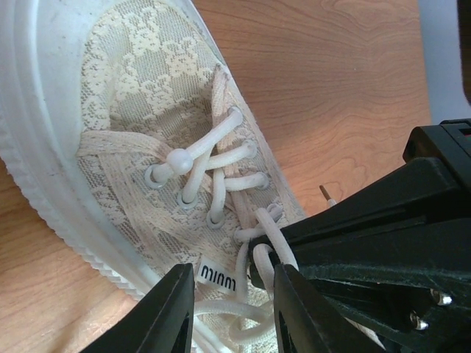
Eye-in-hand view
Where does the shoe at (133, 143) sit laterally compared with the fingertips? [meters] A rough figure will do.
0.03 m left
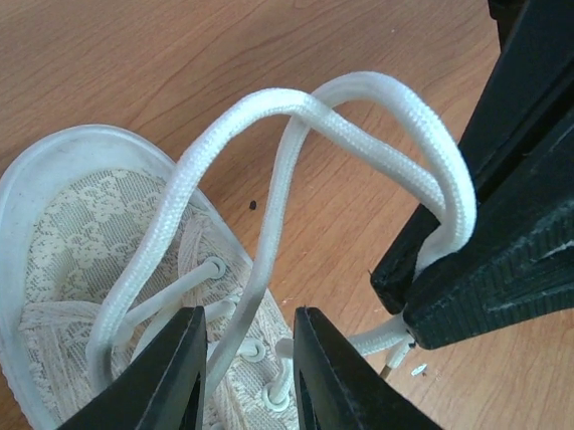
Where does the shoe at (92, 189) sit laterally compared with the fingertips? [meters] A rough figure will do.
0.06 m left
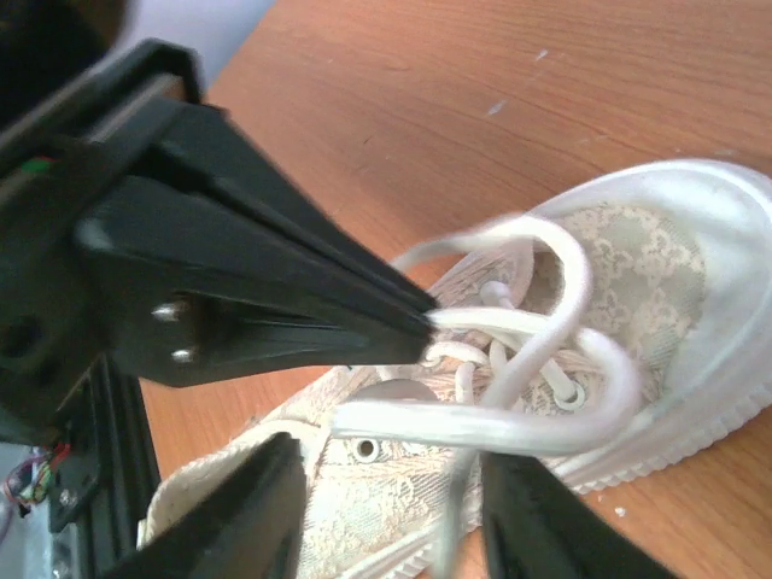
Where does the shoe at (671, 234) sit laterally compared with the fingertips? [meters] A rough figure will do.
0.08 m right
